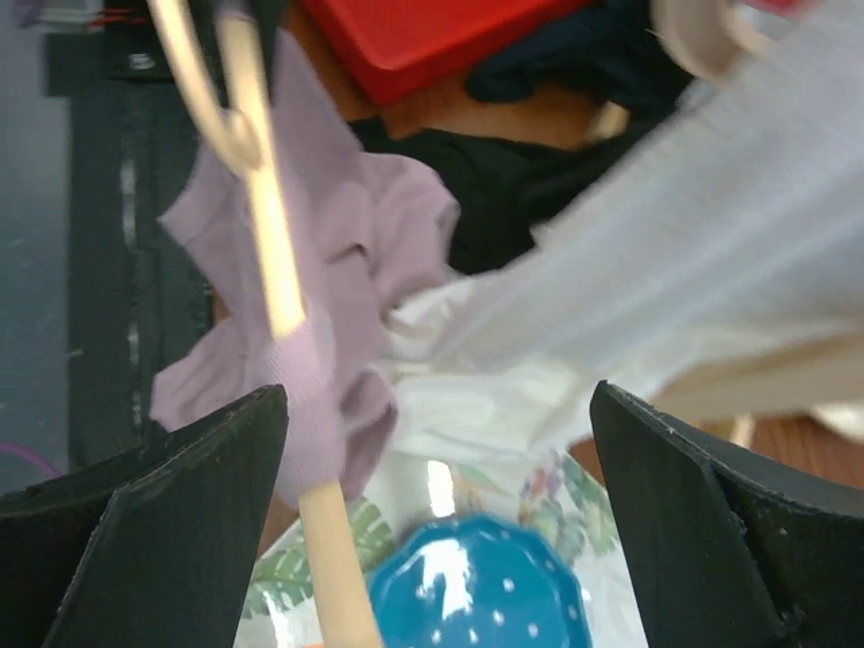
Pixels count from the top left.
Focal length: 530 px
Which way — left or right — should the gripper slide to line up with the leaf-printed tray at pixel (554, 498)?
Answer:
right
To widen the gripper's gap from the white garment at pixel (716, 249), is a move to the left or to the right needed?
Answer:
left
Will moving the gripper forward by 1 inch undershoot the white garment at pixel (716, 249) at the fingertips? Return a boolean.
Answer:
true
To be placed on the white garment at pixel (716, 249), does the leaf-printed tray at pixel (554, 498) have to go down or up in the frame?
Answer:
up
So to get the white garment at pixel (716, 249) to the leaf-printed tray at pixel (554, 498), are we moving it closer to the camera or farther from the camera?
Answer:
farther
